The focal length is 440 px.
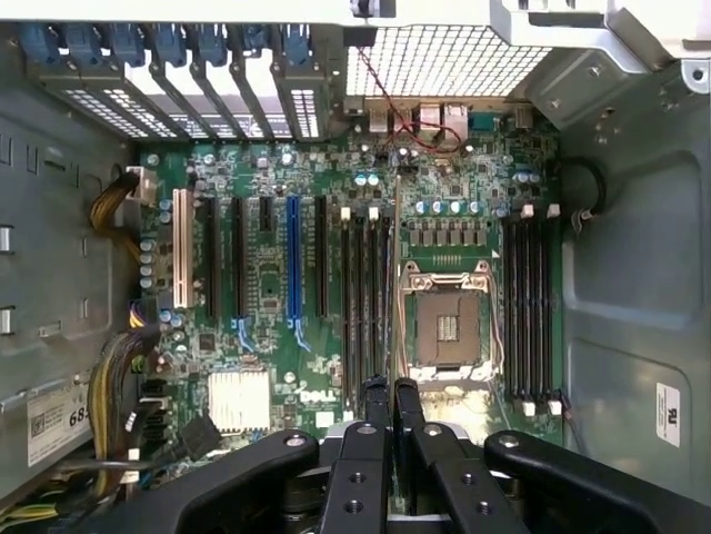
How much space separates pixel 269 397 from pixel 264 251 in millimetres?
109

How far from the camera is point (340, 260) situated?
13.05 inches

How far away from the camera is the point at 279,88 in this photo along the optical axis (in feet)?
0.77

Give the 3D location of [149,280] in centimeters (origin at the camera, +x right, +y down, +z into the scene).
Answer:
(-15.0, 0.6, 31.7)

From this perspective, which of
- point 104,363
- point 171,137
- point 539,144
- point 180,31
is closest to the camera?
point 180,31

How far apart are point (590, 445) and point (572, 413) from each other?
28mm

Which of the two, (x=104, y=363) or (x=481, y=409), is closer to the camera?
(x=104, y=363)

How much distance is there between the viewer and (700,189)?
200mm

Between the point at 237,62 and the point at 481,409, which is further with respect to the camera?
the point at 481,409

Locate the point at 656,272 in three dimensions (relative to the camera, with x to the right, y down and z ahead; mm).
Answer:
(164, 0, 236)

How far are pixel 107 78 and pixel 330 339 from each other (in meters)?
0.22

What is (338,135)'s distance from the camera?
0.33 meters

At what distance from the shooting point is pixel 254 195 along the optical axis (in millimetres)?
330

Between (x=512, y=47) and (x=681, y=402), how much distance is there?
19.7 centimetres

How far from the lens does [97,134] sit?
0.923ft

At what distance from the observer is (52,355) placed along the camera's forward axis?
9.29 inches

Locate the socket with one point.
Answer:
(450, 323)

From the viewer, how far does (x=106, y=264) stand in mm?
292

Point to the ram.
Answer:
(397, 278)
